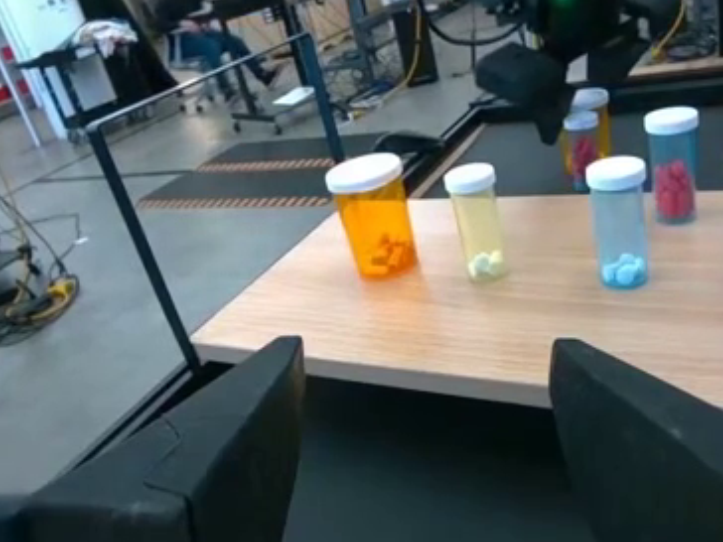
> how far in front of the tool tip is the orange bottle, along the approach
about 270 mm
